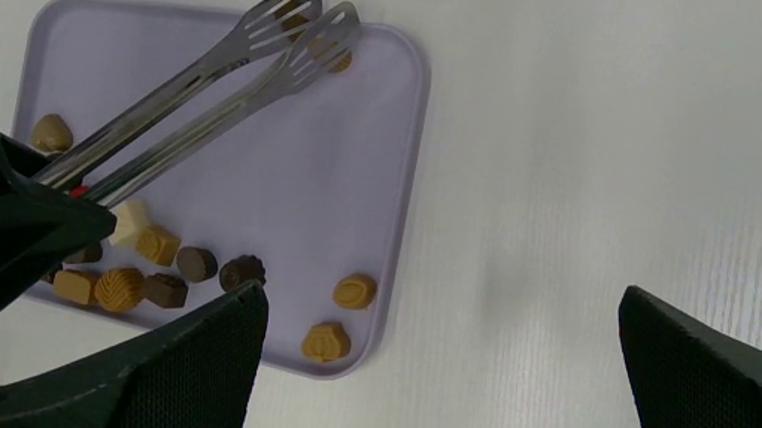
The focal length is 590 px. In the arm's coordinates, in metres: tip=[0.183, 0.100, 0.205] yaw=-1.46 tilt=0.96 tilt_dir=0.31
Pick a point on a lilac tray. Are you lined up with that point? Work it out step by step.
Lilac tray: at (304, 188)
Going straight down, the gripper lands at: (535, 278)
Gap right in the picture ≈ -0.147 m
Gap up in the picture ≈ 0.055 m
Picture right, in the arm's axes = (cos(yaw), sin(yaw)) = (cos(-1.46), sin(-1.46)) = (0.111, -0.994)
Picture up, in the arm's axes = (-sin(yaw), cos(yaw)) = (0.994, 0.111)
Move = gap right × picture right + gap up × picture up = -0.147 × (0.111, -0.994) + 0.055 × (0.994, 0.111) = (0.038, 0.152) m
Goal = tip + move = (0.183, 0.100) + (0.038, 0.152) = (0.221, 0.252) m
Distance to move = √(0.038² + 0.152²) = 0.157 m
Lined up (within 0.02 m)? 0.157 ≥ 0.02, so no
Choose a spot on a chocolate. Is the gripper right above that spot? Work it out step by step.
Chocolate: at (196, 263)
Going straight down, the gripper lands at: (535, 278)
Gap right in the picture ≈ -0.214 m
Gap up in the picture ≈ 0.007 m
Picture right, in the arm's axes = (cos(yaw), sin(yaw)) = (cos(-1.46), sin(-1.46)) = (0.111, -0.994)
Picture up, in the arm's axes = (-sin(yaw), cos(yaw)) = (0.994, 0.111)
Move = gap right × picture right + gap up × picture up = -0.214 × (0.111, -0.994) + 0.007 × (0.994, 0.111) = (-0.017, 0.213) m
Goal = tip + move = (0.183, 0.100) + (-0.017, 0.213) = (0.166, 0.313) m
Distance to move = √((-0.017)² + 0.213²) = 0.214 m
Lined up (within 0.02 m)? 0.214 ≥ 0.02, so no
